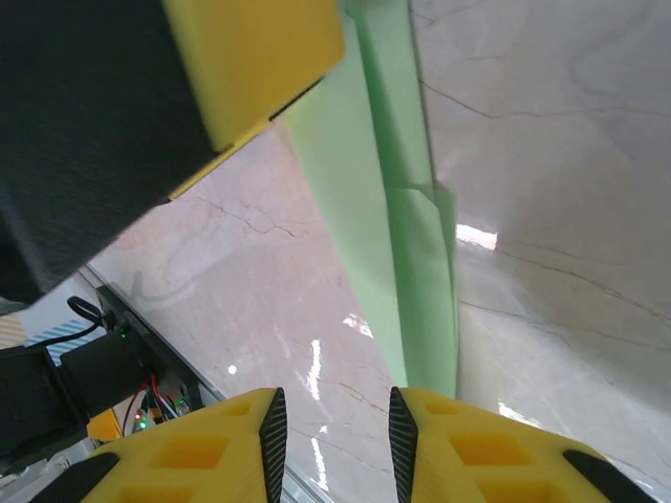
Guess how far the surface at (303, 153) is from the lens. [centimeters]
13.9
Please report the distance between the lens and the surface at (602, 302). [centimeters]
8.8
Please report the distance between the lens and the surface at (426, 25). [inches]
3.7
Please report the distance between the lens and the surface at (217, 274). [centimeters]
22.4
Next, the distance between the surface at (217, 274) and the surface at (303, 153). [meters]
0.109
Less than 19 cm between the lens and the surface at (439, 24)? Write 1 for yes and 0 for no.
1
